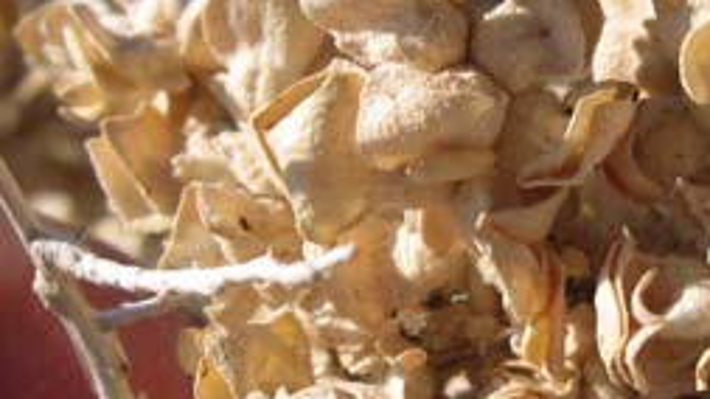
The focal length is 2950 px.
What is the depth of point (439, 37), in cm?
15.3
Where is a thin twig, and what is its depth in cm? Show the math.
Position in the image: (183, 273)
Endpoints: (29, 251), (346, 259)
Size in pixels = √((346 − 29)² + (259 − 251)²) = 317 px
True size ≈ 1.7 cm
Depth = focal length × true size / size in pixels = 2950 × 1.7 / 317 = 15.8 cm
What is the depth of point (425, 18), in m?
0.153
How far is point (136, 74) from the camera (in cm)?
17.7
